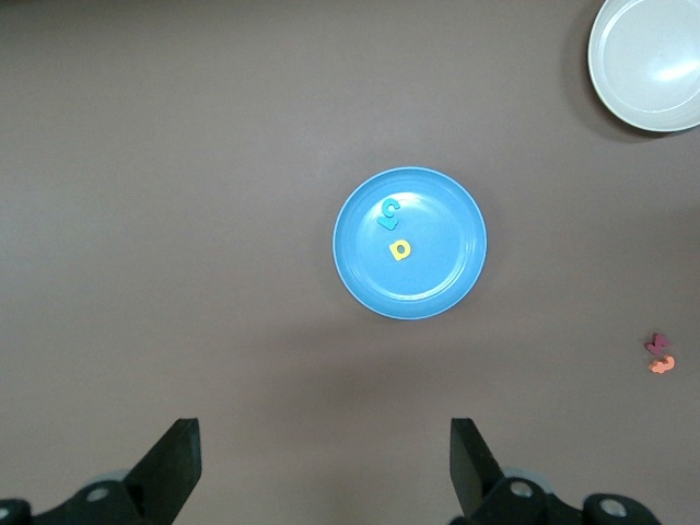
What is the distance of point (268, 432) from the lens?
61.1 centimetres

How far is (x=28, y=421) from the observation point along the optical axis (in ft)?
2.05

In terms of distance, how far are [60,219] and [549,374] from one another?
0.71 meters

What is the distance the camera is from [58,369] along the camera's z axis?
2.009 feet

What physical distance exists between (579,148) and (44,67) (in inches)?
28.23

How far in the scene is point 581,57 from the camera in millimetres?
536

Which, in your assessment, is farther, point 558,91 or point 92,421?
point 92,421

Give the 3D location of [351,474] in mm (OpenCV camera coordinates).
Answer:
(-3, 301, 614)

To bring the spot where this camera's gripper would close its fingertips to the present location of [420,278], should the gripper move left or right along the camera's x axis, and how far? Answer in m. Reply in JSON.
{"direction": "right", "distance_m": 0.100}

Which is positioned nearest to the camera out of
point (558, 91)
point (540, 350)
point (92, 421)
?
point (558, 91)

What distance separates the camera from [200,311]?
23.38 inches

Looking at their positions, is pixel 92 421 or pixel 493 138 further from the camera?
pixel 92 421

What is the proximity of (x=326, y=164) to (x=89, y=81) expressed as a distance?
1.108ft

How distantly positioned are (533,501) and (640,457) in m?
0.65

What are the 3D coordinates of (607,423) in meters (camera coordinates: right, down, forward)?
(0.357, 0.220, 0.590)

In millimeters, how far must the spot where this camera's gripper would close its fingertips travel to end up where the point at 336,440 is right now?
482

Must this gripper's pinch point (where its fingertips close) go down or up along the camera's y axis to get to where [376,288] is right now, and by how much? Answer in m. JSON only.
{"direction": "up", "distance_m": 0.034}

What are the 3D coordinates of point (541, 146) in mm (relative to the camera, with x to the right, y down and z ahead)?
(246, -158, 550)

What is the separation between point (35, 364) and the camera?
2.011 ft

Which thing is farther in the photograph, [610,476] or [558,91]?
[610,476]

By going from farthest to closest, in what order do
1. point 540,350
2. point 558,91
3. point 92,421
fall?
point 92,421 → point 540,350 → point 558,91

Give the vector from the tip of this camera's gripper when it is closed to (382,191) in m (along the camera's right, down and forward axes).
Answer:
(0.048, -0.161, 0.391)

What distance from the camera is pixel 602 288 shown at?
1.864ft

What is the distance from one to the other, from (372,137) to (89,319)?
1.557ft

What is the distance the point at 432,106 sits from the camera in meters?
0.55

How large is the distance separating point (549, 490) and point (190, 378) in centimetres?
54.1

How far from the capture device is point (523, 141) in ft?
1.80
